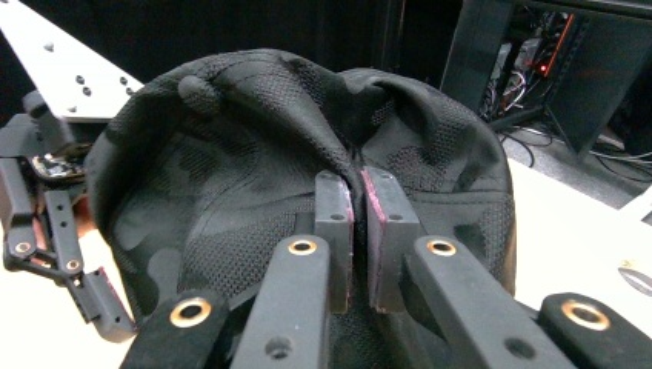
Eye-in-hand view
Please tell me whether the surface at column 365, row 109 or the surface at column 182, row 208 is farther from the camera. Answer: the surface at column 365, row 109
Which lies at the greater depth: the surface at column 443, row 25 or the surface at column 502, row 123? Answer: the surface at column 502, row 123
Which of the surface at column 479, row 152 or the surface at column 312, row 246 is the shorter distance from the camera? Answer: the surface at column 312, row 246
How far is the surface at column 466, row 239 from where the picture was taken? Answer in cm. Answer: 10.9 centimetres
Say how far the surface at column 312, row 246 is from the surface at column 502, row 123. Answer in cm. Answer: 200.4 centimetres
